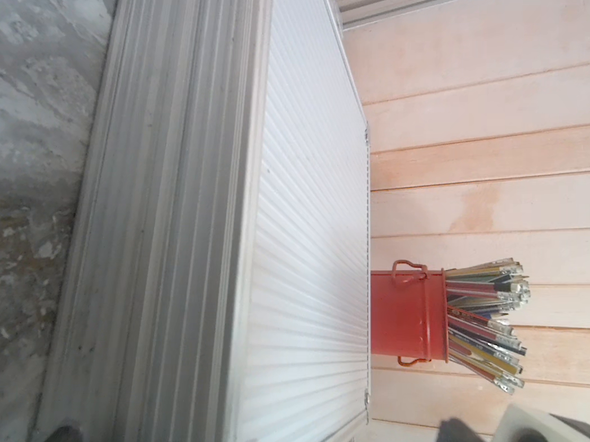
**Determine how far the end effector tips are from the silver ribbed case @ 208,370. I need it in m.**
0.022m

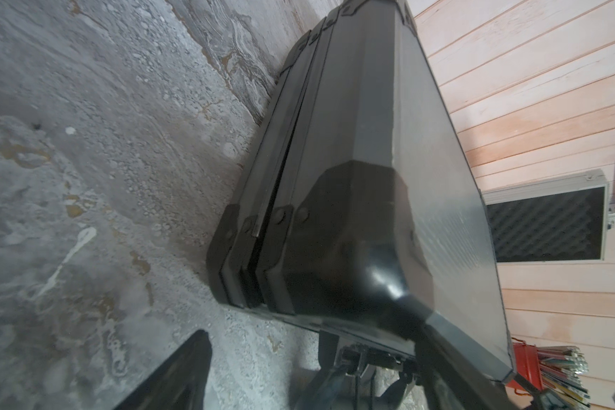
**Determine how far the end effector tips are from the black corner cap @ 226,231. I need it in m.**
0.066m

